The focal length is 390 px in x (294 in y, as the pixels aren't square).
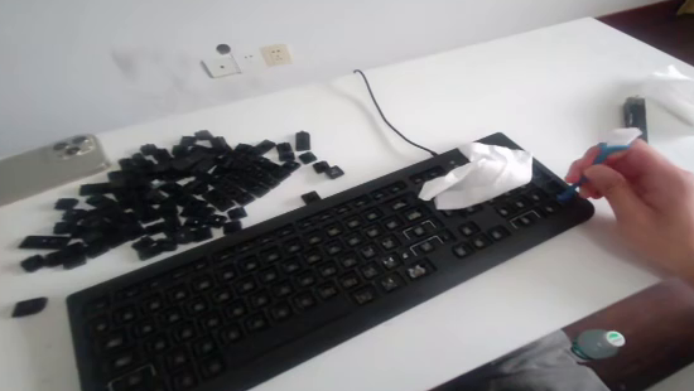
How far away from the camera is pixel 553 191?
0.342m

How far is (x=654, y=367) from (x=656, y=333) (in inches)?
3.59

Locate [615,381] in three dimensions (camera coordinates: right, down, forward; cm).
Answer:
(59.6, 54.4, 82.6)

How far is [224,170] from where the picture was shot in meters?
0.429

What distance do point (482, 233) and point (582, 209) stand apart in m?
0.098

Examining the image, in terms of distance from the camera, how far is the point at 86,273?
380mm

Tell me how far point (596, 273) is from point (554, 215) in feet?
0.231

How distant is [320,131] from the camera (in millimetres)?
454

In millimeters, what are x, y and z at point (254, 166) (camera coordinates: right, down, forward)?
(-94, -42, 429)

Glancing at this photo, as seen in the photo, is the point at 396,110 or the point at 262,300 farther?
the point at 396,110

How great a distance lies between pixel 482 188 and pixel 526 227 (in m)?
0.063

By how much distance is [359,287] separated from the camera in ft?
1.043

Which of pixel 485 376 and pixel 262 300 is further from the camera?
pixel 485 376

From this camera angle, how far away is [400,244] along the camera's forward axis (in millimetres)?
337

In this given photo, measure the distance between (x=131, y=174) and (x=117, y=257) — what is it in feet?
0.396

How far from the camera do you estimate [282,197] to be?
1.327 feet

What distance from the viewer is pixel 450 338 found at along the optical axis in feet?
0.950

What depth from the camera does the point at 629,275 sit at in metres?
0.296

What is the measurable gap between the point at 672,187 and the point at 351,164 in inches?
11.05

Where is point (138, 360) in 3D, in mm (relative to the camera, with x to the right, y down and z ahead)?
(-143, 153, 314)
